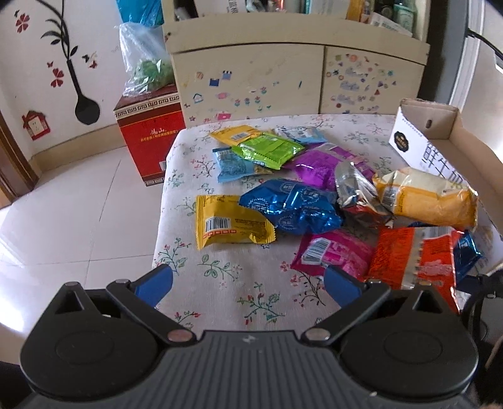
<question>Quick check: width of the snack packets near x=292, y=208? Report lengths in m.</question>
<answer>0.049</answer>
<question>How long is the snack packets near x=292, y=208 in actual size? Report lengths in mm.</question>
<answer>91</answer>
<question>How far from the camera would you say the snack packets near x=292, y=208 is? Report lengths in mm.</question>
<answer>198</answer>
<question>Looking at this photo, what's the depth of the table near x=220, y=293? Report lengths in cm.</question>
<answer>20.6</answer>
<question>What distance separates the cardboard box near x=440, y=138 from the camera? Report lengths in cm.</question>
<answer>34.8</answer>
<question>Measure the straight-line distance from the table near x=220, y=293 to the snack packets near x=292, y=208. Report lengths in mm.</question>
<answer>101</answer>
